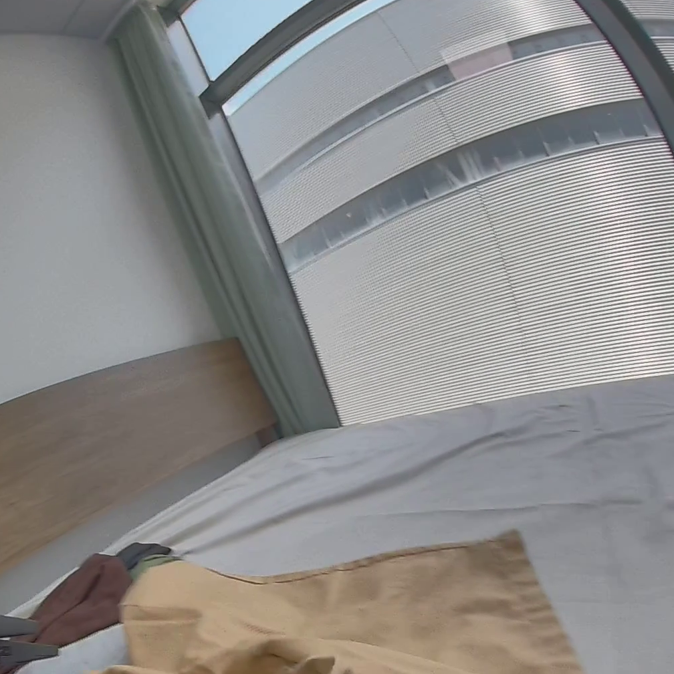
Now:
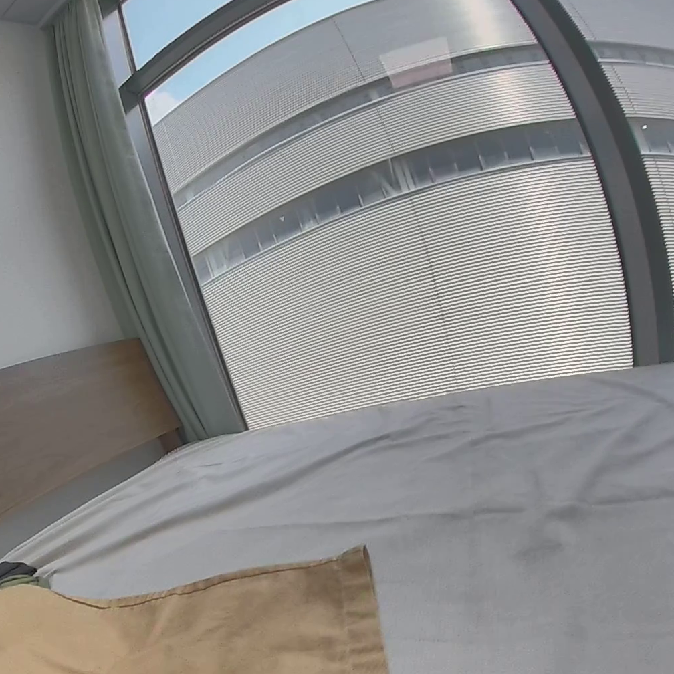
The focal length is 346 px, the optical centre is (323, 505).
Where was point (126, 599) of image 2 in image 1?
[283, 575]
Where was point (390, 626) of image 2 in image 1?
[552, 591]
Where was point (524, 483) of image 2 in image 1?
[640, 480]
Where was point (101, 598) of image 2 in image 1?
[255, 575]
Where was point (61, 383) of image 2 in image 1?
[168, 379]
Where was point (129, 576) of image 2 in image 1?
[277, 556]
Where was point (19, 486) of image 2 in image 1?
[132, 474]
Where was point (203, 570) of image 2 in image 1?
[358, 549]
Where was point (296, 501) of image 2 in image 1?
[430, 492]
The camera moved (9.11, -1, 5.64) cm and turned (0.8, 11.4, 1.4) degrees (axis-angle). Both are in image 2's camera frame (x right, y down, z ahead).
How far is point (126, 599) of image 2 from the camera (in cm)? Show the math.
Match in image 1: (283, 575)
Lens distortion: too large to triangulate
Depth by eye ≈ 35.2 cm
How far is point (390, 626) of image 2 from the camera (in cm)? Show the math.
Match in image 1: (552, 591)
Lens distortion: too large to triangulate
Depth by eye ≈ 21.6 cm
